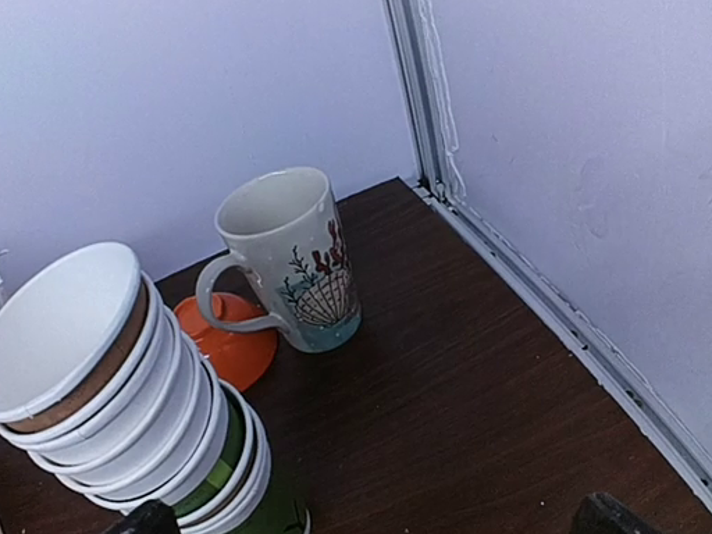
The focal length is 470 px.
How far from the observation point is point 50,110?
420 mm

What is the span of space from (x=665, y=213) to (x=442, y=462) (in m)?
0.228

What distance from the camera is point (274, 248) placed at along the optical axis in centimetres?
32.4

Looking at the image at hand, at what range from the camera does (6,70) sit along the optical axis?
37.7 cm

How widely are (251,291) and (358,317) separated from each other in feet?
0.469

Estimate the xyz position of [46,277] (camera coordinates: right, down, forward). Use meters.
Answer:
(-0.136, 0.004, 0.177)

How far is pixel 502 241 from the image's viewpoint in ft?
1.726

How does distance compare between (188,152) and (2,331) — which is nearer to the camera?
(2,331)

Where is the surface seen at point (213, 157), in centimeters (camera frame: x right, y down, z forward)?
(-16.5, -12.6, 51.9)

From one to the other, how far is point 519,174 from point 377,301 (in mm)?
186

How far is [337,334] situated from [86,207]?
1.117 feet

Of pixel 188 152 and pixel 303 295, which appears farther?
pixel 188 152

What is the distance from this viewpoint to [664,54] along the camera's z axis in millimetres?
212

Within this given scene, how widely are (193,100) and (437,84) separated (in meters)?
0.276

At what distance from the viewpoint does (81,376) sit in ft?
0.412

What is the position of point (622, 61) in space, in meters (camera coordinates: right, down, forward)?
(0.168, -0.132, 0.248)

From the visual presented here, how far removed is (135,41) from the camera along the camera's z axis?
41.8 centimetres

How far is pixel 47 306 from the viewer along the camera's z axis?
16.3 centimetres

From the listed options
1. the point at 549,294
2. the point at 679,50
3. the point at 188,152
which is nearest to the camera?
the point at 679,50

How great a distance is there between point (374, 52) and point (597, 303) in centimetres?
36.7

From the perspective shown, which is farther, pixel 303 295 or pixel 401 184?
pixel 401 184

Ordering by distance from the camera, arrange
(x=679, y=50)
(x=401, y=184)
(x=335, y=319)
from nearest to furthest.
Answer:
(x=679, y=50)
(x=335, y=319)
(x=401, y=184)

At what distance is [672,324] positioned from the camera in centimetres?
29.4
